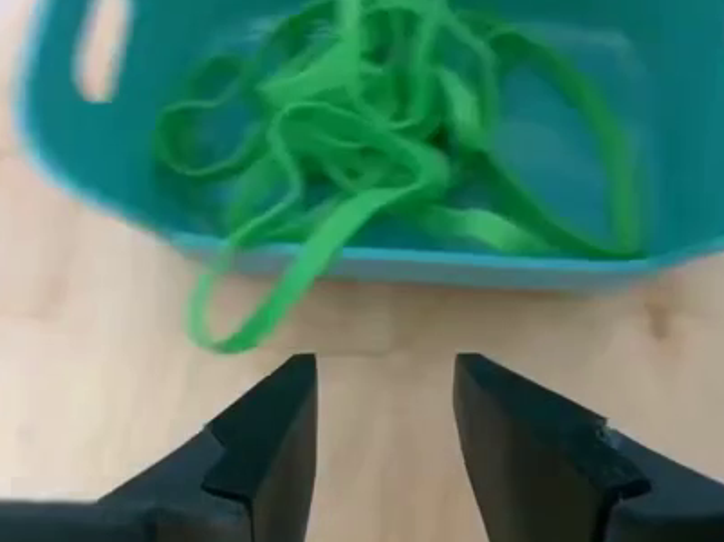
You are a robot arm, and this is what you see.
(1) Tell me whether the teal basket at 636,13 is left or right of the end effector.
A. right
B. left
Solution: A
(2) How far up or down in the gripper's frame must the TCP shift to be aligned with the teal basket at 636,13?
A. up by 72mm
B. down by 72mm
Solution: A
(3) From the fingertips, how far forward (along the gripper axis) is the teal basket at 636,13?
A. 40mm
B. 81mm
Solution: B
